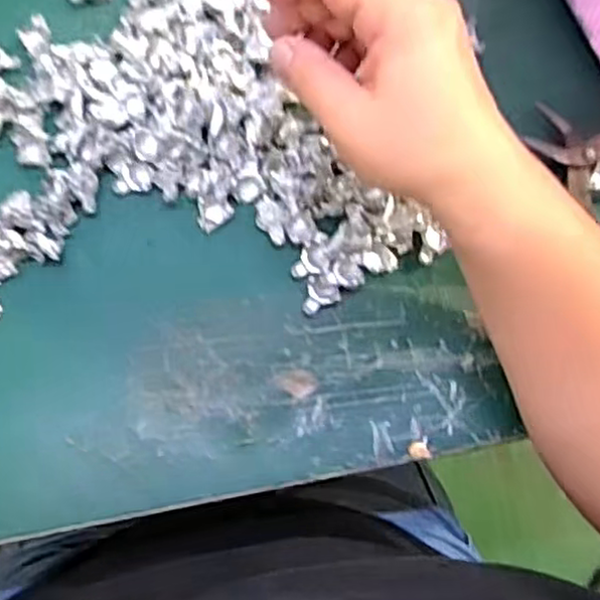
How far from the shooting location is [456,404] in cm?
34.5

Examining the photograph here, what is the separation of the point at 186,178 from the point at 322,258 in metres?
0.082

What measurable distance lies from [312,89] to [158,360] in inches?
5.72

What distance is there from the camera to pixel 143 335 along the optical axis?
338mm

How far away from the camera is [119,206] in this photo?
0.355 m

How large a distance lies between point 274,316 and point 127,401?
3.39 inches

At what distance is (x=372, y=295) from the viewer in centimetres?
35.6

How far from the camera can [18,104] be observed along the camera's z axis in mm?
359

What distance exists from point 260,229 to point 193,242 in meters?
0.035

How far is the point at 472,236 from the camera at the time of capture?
0.290m

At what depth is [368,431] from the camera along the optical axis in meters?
0.335

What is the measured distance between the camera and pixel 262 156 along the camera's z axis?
0.356m

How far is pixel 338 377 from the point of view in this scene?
34.1cm

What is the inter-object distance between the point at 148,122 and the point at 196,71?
0.036 metres

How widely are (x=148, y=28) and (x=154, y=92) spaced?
0.136ft

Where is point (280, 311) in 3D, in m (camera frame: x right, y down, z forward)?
(-0.013, 0.007, 0.349)

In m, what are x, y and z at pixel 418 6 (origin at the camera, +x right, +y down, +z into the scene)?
(0.040, -0.106, 0.269)

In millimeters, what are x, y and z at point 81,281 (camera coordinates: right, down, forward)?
(-116, -9, 344)
